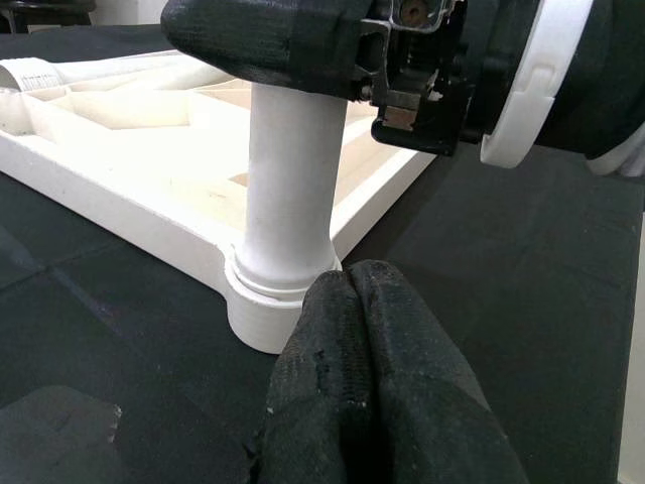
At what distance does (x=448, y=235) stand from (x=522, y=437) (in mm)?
146

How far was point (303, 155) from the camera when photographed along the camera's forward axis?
0.406 ft

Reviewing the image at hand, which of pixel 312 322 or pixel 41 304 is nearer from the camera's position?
pixel 312 322

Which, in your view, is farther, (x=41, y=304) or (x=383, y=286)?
(x=41, y=304)

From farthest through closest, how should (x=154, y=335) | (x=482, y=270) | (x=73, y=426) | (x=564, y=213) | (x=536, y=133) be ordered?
(x=564, y=213)
(x=482, y=270)
(x=154, y=335)
(x=73, y=426)
(x=536, y=133)

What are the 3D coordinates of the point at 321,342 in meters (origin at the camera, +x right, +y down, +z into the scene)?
(-0.001, 0.016, 0.065)

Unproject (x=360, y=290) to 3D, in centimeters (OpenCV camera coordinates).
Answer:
(0.6, 1.0, 8.0)

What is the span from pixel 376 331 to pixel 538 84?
0.066 metres

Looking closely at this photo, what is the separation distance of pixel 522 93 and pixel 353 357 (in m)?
0.070

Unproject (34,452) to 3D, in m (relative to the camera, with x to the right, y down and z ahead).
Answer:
(-0.093, 0.067, 0.128)

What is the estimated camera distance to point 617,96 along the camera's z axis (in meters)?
0.090

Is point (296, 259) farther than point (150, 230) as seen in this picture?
No

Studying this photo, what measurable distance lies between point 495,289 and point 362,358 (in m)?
0.200

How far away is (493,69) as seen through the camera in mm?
90

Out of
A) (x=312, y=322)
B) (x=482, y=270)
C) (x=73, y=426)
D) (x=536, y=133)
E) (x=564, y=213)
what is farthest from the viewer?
(x=564, y=213)

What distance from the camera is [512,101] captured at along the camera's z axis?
0.092 meters

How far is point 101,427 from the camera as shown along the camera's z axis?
138 mm

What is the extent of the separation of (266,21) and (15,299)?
175 mm

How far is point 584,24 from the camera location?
3.30 inches

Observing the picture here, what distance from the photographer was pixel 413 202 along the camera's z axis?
12.37 inches

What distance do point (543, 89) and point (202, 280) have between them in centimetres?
16.2

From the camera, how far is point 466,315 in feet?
0.727

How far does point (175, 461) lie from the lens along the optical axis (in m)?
0.132
